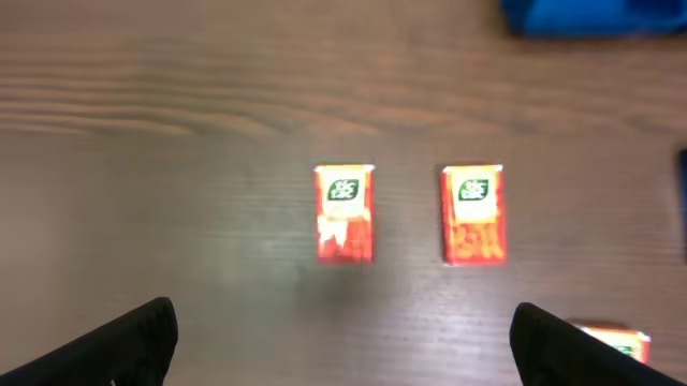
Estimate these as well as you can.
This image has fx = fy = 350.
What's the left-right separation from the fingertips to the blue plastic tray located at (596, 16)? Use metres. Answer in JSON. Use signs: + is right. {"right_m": 0.156}
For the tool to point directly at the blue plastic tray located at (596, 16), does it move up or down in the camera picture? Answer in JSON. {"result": "up"}
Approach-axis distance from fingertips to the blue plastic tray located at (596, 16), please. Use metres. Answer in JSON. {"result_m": 0.190}
